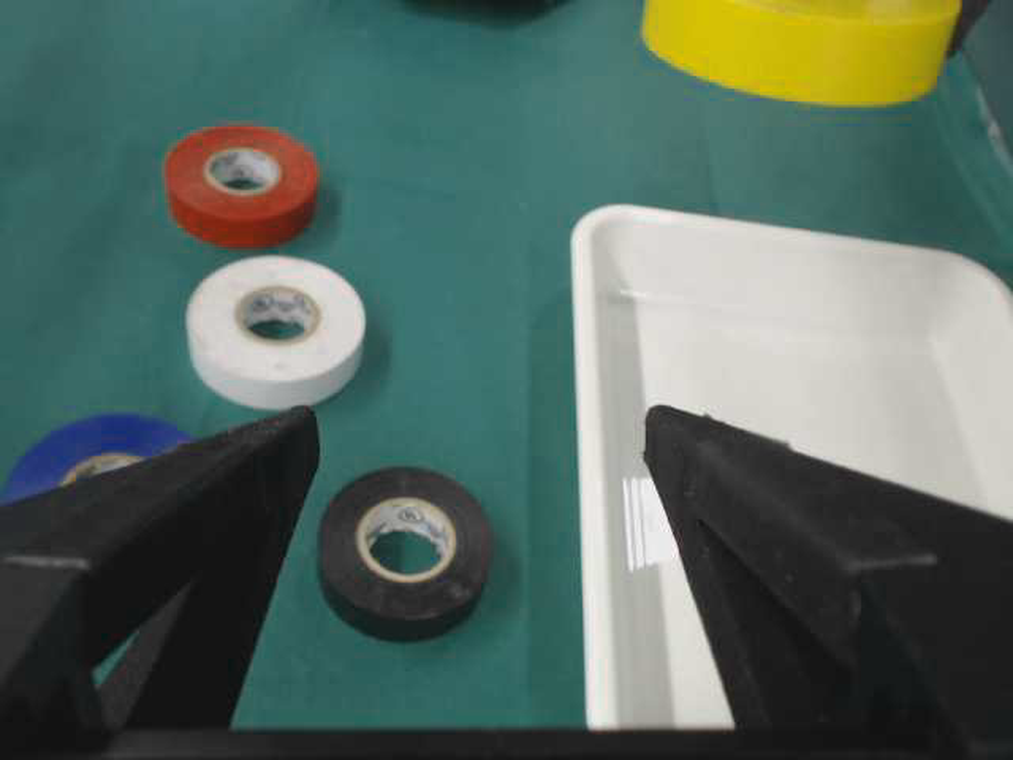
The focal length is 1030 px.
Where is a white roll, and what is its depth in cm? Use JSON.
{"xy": [276, 323], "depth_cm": 46.0}
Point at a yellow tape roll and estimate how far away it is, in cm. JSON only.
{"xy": [814, 70], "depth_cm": 30.6}
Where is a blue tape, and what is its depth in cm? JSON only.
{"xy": [40, 471], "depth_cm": 37.2}
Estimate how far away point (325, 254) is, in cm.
49.7
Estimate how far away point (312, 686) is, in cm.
35.4
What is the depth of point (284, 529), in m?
0.140
